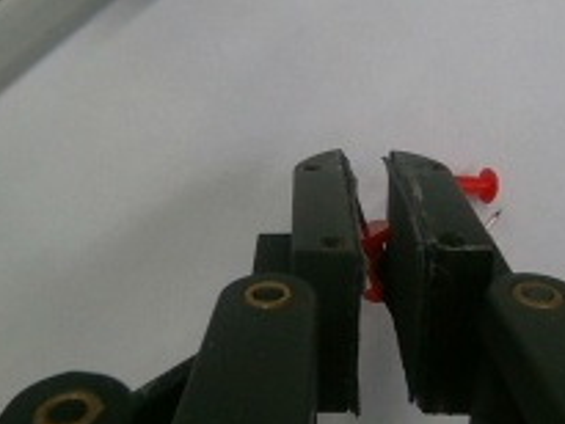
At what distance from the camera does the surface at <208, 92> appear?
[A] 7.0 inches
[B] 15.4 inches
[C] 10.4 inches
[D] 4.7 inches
[D]

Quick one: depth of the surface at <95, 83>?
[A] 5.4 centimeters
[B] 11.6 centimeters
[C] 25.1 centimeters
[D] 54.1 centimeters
[B]

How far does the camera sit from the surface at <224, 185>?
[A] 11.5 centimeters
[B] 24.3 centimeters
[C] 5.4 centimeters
[A]

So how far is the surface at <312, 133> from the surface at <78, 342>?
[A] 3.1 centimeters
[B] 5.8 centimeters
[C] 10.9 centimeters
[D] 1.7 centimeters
[B]

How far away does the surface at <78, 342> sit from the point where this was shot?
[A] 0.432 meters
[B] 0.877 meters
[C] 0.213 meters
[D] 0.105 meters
[D]

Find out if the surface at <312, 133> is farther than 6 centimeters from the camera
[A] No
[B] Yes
[B]

